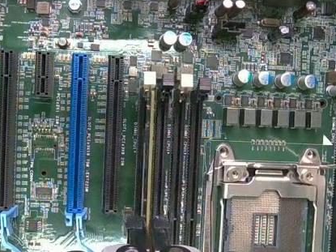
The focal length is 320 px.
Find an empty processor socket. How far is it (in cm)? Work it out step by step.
Pixel: (266, 224)
Opposite edges: (204, 206), (324, 214)
Apparent size = √((324 − 204)² + (214 − 206)²) = 120 px
Actual size ≈ 7.6 cm
Distance from the camera = focal length × actual size ÷ apparent size = 320 × 7.6 ÷ 120 = 20.3 cm
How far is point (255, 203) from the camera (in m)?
0.19
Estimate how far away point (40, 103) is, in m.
0.19
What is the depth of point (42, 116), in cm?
18.7
